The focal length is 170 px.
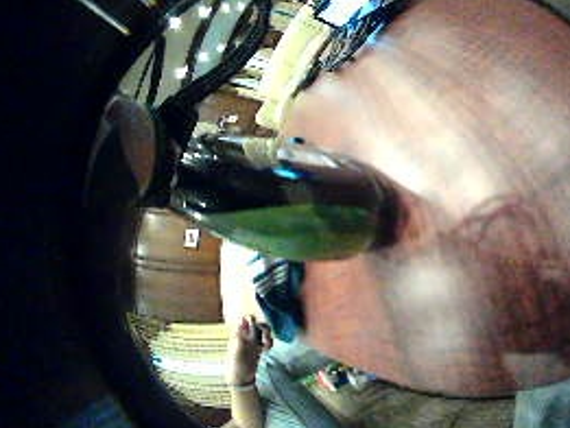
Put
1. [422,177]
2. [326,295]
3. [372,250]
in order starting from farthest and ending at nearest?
[326,295], [372,250], [422,177]

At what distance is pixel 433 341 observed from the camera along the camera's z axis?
46mm

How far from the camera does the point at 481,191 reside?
0.114ft

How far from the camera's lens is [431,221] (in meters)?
0.06

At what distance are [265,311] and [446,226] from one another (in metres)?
0.25

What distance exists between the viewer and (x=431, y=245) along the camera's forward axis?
0.192 feet

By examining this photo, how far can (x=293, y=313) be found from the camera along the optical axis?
0.23m

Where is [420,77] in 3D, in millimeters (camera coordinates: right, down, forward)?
(83, -101, 66)

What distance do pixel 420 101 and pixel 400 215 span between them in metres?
0.08

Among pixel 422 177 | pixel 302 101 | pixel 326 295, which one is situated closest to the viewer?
pixel 422 177

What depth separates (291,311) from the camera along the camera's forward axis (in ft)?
0.73

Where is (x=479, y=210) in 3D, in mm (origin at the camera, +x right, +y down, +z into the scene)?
(77, -1, 36)

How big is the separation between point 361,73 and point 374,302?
243 millimetres

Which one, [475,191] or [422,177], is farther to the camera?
[422,177]

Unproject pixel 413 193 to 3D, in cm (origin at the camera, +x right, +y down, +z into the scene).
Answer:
(7.0, -1.2, 7.3)

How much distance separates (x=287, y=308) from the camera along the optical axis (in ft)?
0.73

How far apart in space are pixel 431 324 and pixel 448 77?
14.7 cm

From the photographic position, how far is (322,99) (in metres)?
0.27

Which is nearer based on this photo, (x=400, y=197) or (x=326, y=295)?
(x=400, y=197)

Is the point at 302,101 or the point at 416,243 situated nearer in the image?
the point at 416,243

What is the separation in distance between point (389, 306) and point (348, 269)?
0.167 feet

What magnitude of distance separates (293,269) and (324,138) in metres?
0.19

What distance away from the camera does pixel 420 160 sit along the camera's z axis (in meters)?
0.07
